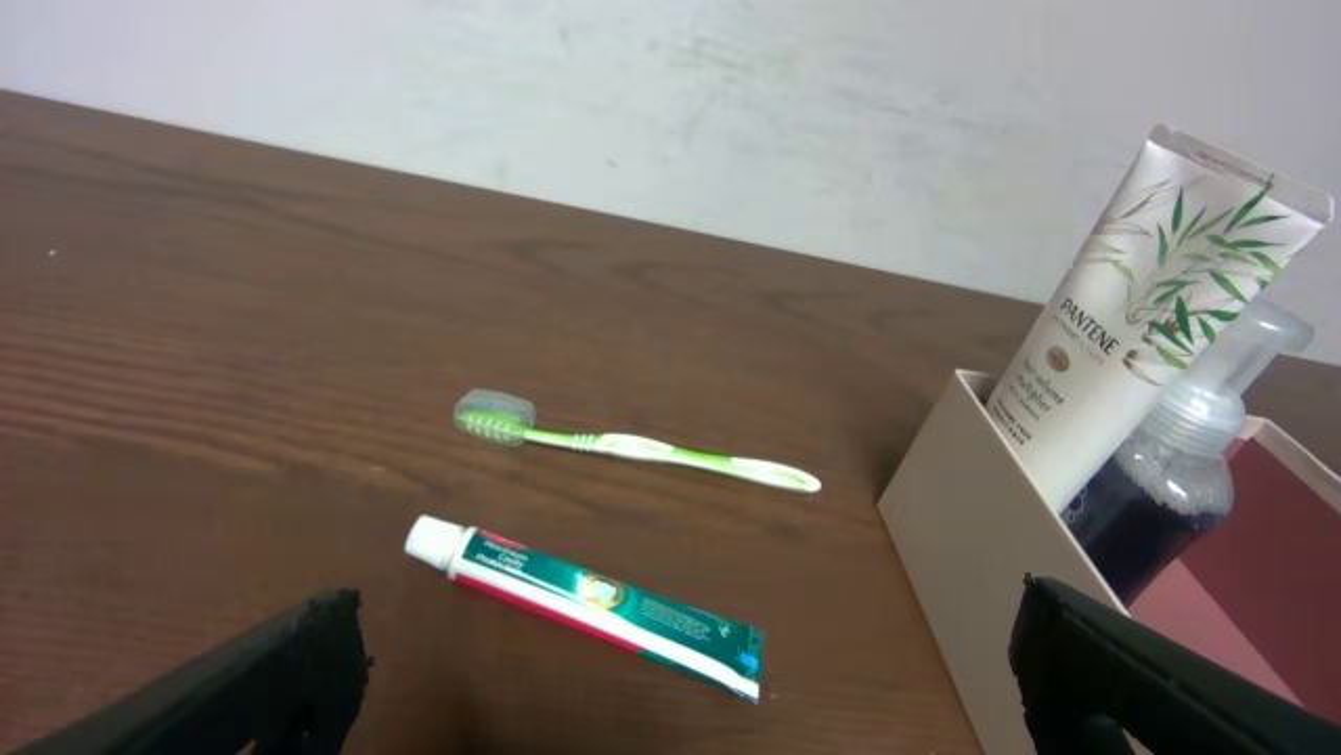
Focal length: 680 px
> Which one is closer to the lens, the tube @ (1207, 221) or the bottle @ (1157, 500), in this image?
Going with the tube.
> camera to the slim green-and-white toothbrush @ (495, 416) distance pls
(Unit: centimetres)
Depth: 33.3 cm.
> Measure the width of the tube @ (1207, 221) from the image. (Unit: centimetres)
The tube @ (1207, 221): about 5.4 cm.
